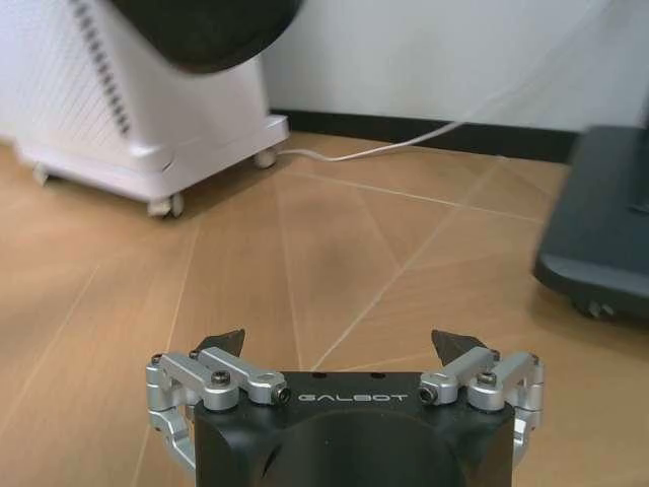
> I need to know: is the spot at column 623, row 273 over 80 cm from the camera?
No
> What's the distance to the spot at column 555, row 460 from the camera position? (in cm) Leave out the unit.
29.4
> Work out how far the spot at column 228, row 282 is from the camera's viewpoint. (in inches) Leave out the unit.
20.8
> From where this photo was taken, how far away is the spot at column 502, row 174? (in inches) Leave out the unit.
28.0
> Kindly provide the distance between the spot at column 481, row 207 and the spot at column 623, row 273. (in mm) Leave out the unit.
305
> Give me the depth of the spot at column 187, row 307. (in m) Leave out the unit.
0.491
